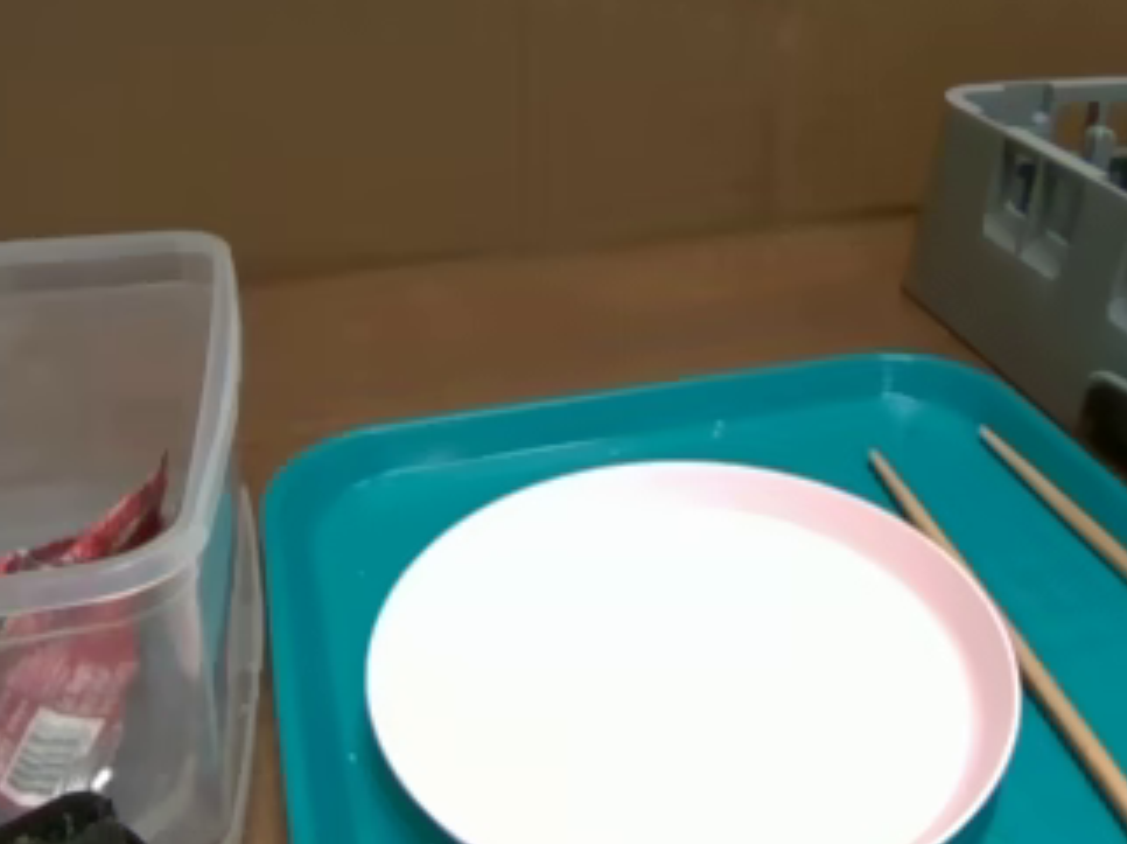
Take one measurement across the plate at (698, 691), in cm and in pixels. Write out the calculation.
Actual span ≈ 18.4 cm
Edge pixels: (377, 735), (1005, 633)
Span in the image = √((1005 − 377)² + (735 − 633)²) = 636 px
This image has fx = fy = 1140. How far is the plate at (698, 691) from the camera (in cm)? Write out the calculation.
Depth = focal length × actual span / span in the image = 1140 × 18.4 / 636 = 33.0 cm
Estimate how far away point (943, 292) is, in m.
0.574
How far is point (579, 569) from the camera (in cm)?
37.9
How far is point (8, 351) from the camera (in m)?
0.361
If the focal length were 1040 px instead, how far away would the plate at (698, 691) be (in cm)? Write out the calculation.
Depth = focal length × actual span / span in the image = 1040 × 18.4 / 636 = 30.1 cm
